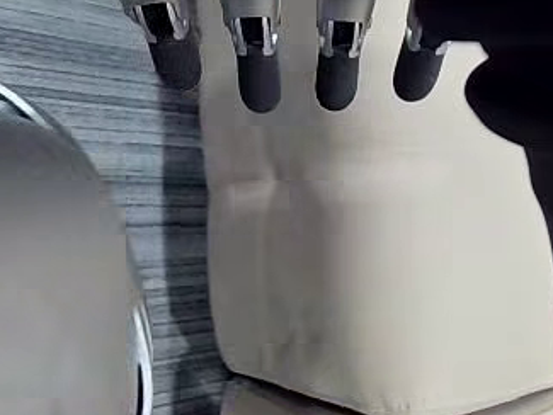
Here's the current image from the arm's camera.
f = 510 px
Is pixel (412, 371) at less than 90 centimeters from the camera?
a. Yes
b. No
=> a.
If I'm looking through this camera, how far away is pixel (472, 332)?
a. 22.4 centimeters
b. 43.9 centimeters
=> b.
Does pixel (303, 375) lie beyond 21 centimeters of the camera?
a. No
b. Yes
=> b.
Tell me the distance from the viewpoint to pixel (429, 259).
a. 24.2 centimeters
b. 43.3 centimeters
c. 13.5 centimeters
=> b.
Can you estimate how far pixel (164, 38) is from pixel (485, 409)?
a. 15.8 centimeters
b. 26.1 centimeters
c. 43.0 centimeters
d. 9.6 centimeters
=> c.
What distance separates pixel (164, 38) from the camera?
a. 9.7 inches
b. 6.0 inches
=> b.
